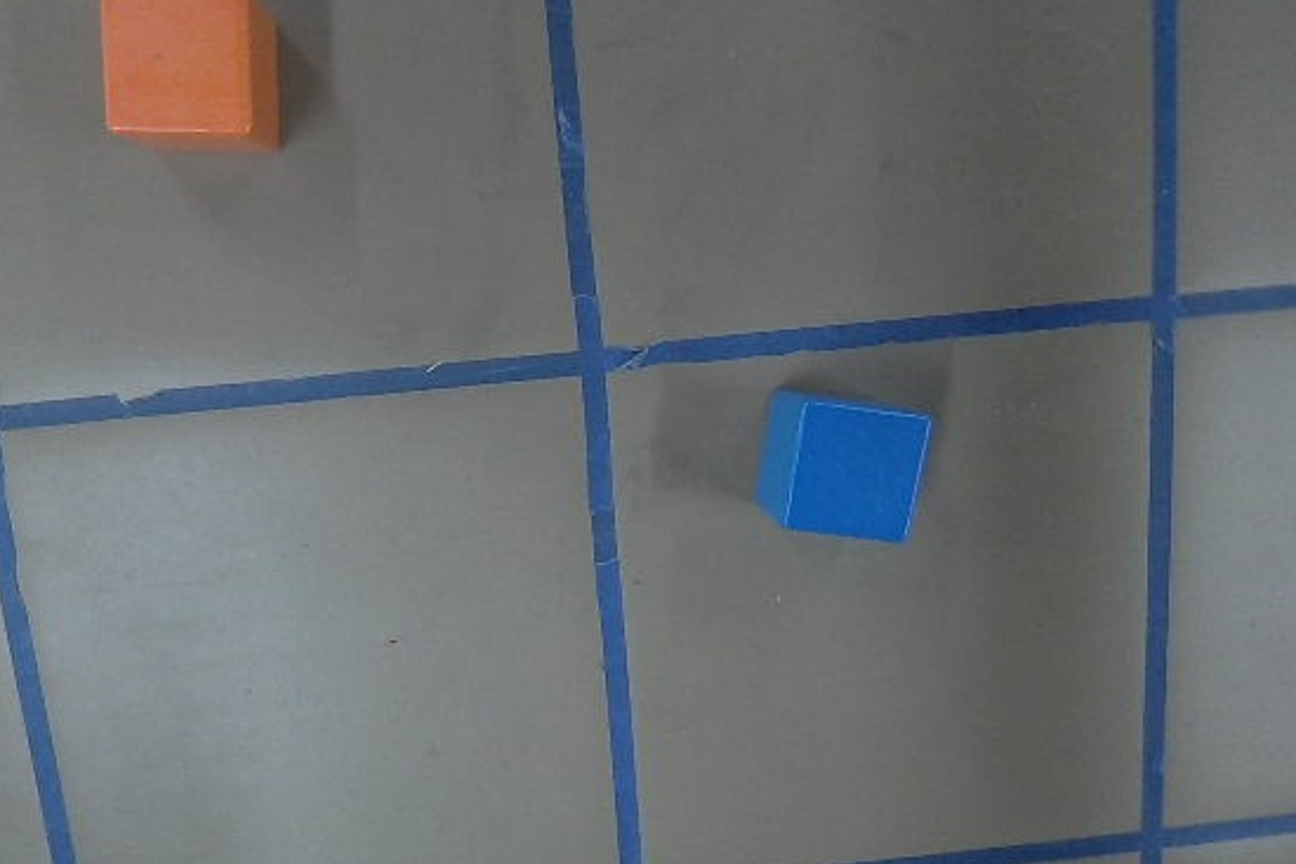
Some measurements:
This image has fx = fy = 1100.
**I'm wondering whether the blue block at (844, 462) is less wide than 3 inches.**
Yes.

